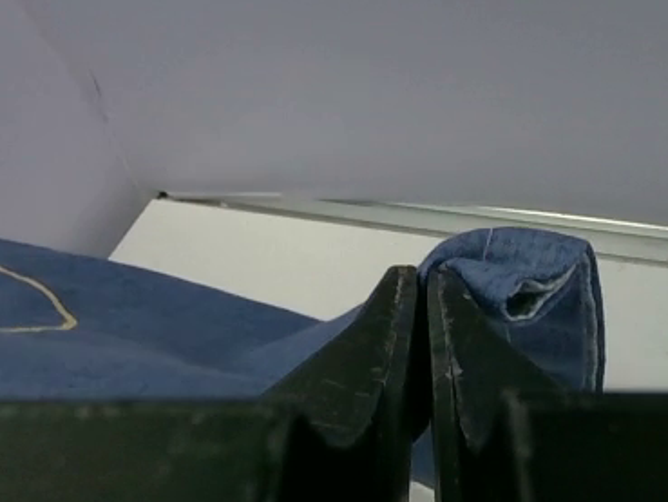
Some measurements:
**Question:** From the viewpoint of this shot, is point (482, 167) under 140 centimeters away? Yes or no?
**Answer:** yes

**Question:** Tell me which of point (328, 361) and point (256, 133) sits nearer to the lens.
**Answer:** The nearer one is point (328, 361).

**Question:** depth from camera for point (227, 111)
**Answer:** Around 80.2 centimeters.

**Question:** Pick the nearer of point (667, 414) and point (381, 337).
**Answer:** Point (667, 414).

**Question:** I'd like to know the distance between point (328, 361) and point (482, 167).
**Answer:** Estimated: 63.6 centimeters.

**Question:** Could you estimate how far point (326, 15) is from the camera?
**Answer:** Estimated at 62.6 centimeters.

